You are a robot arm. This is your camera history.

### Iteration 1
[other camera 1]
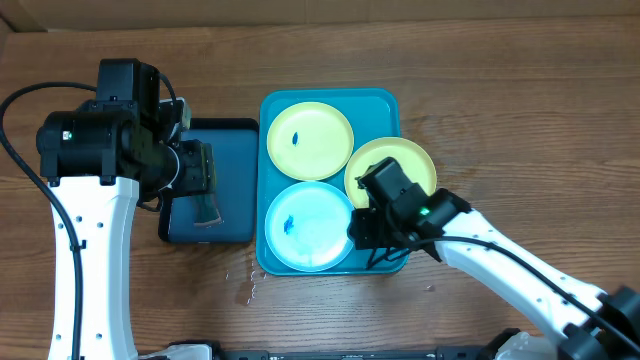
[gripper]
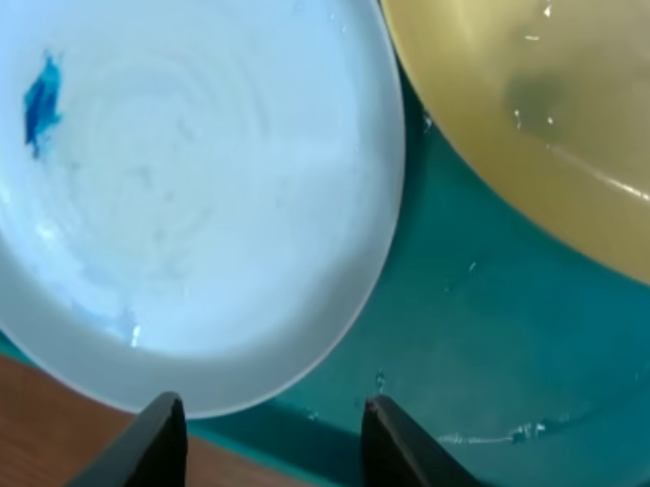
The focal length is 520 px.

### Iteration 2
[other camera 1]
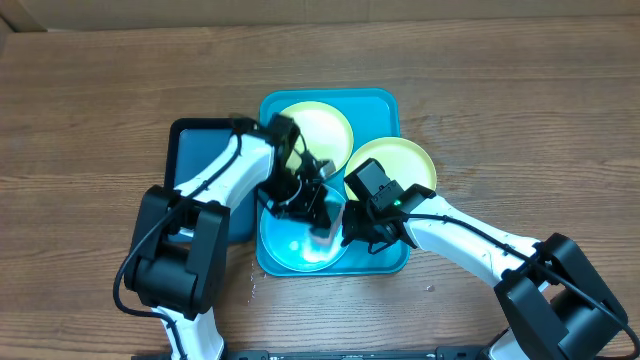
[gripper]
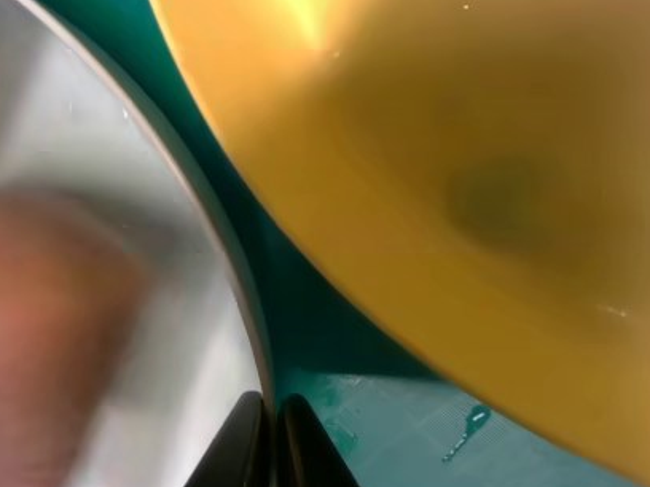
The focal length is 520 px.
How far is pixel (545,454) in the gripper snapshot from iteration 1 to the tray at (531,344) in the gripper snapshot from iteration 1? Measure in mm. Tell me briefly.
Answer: Around 33 mm.
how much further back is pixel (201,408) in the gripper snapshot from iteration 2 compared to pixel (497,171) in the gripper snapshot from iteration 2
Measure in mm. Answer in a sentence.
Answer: Pixel (201,408) in the gripper snapshot from iteration 2 is 29 mm farther back.
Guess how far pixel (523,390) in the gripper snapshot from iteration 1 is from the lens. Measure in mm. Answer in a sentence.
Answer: The camera is 153 mm from pixel (523,390) in the gripper snapshot from iteration 1.
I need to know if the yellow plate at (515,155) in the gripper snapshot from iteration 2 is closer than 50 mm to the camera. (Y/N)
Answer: N
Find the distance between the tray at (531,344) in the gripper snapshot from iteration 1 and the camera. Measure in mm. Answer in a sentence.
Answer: It's about 150 mm away.
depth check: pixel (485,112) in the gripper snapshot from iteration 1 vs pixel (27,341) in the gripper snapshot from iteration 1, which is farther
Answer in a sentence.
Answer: That would be pixel (27,341) in the gripper snapshot from iteration 1.
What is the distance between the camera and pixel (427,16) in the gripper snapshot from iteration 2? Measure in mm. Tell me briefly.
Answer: Close to 82 mm.
